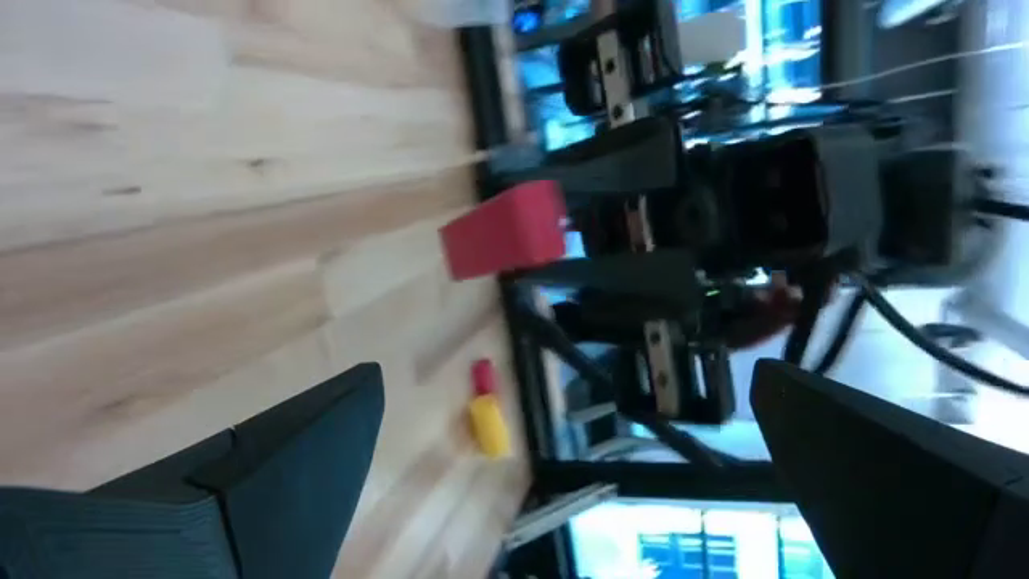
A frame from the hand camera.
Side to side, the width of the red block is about 2.4 cm.
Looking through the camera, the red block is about 16.7 cm away.
